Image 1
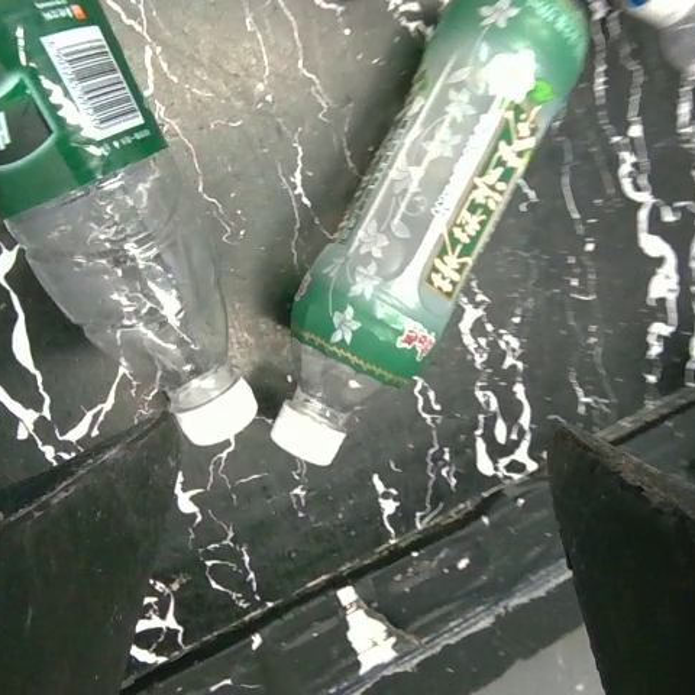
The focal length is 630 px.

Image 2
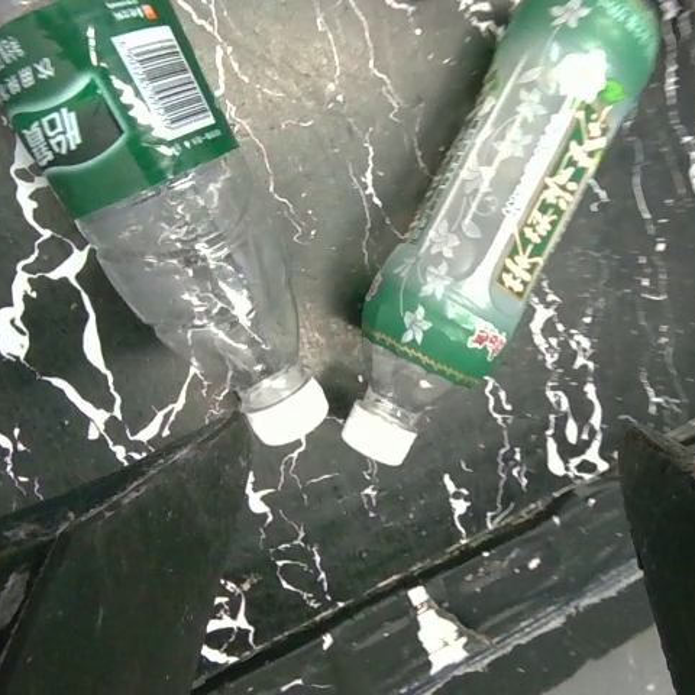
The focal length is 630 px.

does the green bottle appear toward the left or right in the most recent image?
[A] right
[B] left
[A]

